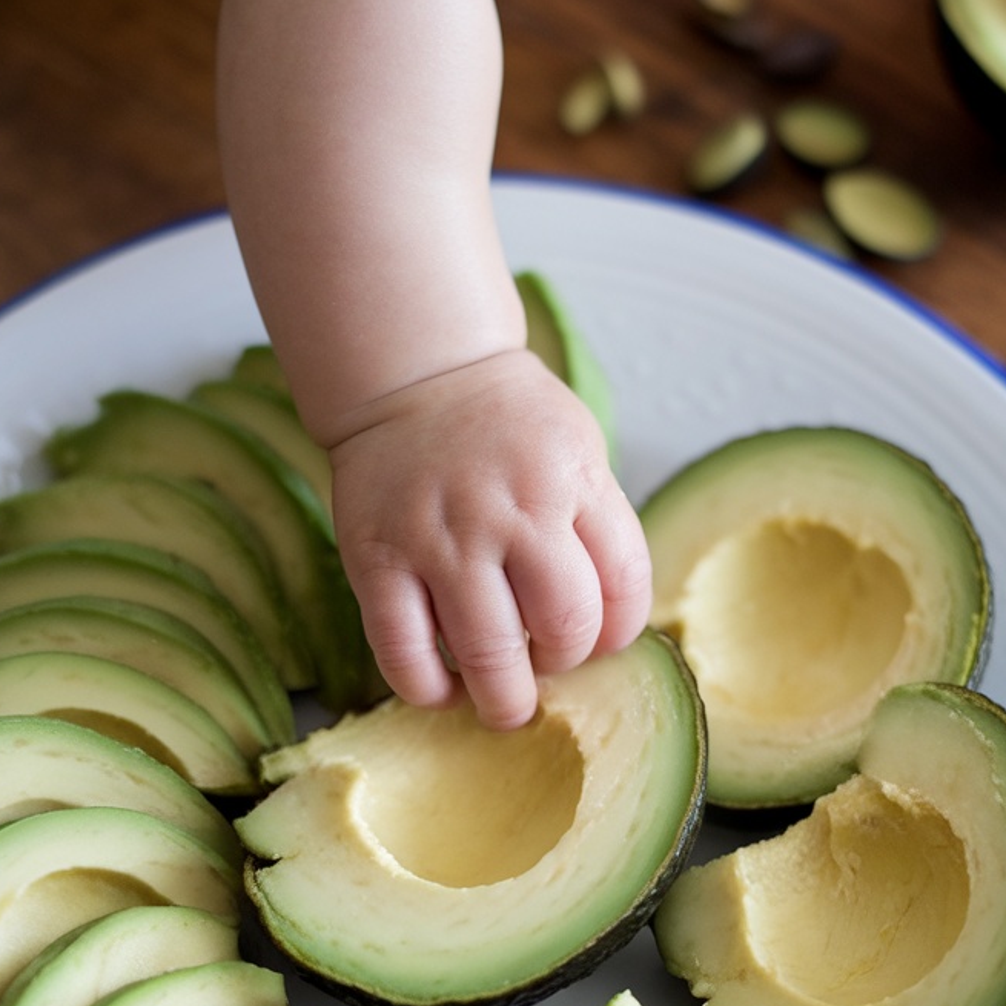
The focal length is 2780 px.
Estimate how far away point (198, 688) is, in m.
0.494
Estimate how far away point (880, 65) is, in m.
0.640
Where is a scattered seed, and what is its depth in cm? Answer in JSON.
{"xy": [883, 214], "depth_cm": 60.9}
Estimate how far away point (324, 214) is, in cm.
47.7
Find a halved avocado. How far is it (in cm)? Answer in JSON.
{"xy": [483, 839], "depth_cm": 48.8}
